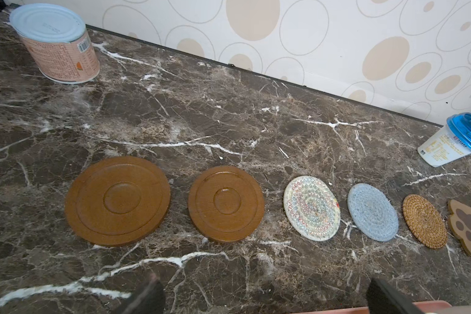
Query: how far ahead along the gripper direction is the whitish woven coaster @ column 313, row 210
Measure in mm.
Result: 218
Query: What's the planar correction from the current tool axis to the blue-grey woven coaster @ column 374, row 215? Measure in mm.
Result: 200 right and 149 down
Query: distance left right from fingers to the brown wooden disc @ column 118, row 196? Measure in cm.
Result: 18.3 left
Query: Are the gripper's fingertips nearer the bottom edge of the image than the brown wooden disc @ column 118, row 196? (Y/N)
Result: Y
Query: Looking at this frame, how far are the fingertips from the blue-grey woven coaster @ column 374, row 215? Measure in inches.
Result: 13.8
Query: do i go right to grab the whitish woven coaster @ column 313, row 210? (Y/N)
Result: Y
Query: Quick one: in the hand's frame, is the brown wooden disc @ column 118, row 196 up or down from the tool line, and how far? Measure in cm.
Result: 5.1 down
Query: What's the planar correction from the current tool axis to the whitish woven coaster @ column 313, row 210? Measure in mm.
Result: 78 right and 117 down
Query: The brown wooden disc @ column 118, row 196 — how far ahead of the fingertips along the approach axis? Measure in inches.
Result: 6.1
